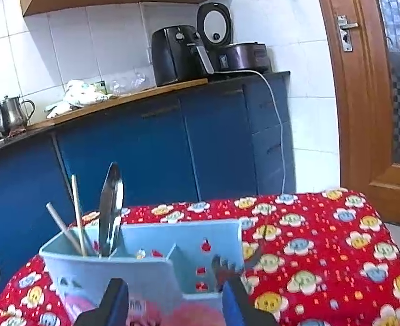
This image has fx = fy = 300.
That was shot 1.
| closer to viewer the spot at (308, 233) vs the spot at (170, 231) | the spot at (170, 231) |
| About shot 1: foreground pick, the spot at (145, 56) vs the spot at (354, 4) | the spot at (354, 4) |
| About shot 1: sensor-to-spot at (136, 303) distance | 8.8 inches |
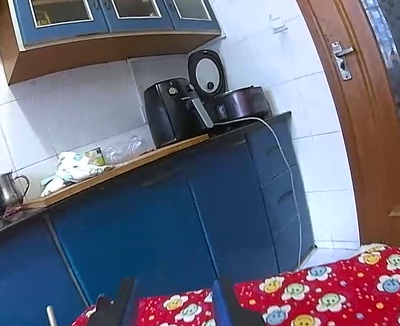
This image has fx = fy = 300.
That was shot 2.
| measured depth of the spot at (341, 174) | 54.2 inches |
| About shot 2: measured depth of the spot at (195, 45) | 65.2 inches |
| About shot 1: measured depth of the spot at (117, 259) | 8.5 inches |
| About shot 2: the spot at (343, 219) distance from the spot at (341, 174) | 9.5 inches |
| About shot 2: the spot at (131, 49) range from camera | 53.2 inches |
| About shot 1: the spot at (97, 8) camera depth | 50.6 inches |
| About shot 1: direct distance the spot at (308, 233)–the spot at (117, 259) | 11.0 inches |
